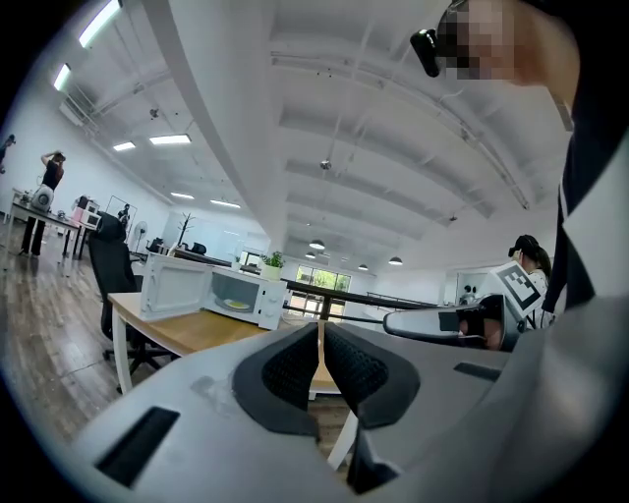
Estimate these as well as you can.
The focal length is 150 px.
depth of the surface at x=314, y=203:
475 cm.
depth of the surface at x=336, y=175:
349 cm.
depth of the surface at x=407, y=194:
351 cm.
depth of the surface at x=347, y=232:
573 cm.
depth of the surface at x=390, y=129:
195 cm.
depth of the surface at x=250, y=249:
505 cm.
